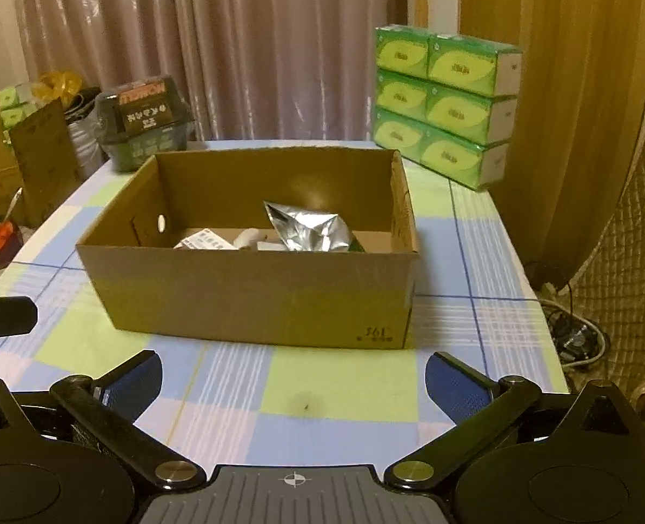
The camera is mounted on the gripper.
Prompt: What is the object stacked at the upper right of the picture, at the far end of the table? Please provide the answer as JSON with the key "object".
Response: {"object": "a stack of green packages with pale yellow-green oval designs"}

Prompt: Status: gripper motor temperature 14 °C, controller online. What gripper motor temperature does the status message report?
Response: The status message reports a gripper motor temperature of 14 °C.

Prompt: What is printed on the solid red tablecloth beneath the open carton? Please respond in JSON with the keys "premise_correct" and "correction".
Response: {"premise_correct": false, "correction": "The tablecloth is not solid red; it has a checked pattern in blue, pale green and white."}

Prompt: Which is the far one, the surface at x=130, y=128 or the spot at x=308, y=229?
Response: surface at x=130, y=128

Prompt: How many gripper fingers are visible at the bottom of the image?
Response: Two gripper fingers are visible.

